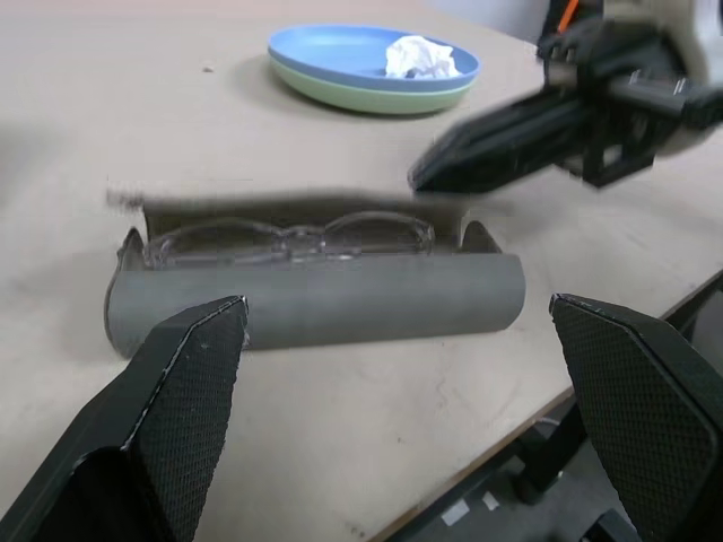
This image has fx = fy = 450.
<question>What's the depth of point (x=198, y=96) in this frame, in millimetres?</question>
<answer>around 348 mm</answer>
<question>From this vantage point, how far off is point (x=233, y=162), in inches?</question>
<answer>around 10.8 in</answer>
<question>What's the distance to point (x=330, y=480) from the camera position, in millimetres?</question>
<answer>around 133 mm</answer>
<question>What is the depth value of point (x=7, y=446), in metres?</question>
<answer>around 0.128 m</answer>
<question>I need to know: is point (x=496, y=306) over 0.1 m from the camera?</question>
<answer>yes</answer>
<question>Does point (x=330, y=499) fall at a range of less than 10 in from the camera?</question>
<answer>yes</answer>
